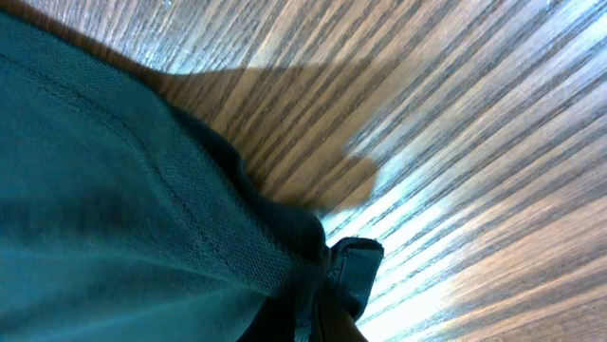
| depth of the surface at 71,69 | 0.097 m |
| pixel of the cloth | 95,190 |
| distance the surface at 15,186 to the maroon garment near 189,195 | Maroon garment not found |
